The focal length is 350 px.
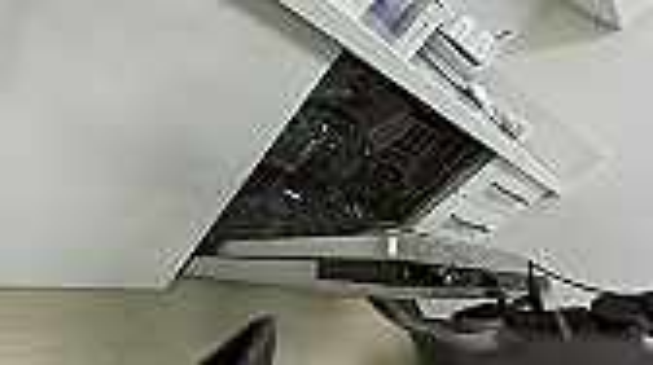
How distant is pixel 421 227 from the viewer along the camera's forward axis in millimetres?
1039

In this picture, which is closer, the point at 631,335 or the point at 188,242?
the point at 631,335

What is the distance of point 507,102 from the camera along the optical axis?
4.666 ft

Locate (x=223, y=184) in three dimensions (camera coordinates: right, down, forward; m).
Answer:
(-0.188, 0.005, 0.647)

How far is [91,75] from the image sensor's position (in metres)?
0.433

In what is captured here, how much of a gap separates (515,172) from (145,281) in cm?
98.0

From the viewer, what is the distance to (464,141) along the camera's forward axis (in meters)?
0.945

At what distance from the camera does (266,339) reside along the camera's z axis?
10.8cm

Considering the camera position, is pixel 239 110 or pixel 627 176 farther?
pixel 627 176

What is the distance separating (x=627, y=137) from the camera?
1124mm

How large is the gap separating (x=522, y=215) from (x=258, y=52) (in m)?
1.162

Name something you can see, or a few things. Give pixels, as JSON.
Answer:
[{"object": "white countertop", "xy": [445, 95]}]

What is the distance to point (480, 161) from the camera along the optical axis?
0.946 meters

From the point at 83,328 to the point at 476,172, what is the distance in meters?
1.060

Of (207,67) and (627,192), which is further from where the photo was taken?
(627,192)

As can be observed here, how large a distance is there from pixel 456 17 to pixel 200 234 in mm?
1005

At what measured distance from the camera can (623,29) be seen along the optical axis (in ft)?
3.996

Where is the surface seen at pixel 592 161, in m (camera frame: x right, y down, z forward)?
(0.892, -0.070, 1.182)
